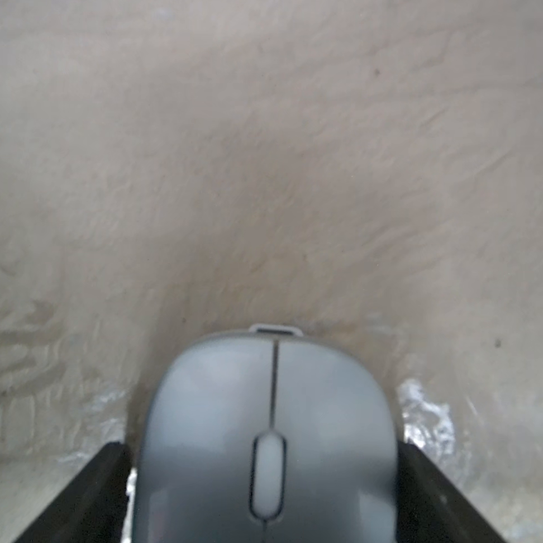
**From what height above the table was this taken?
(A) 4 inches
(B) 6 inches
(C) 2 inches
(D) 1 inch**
(A) 4 inches

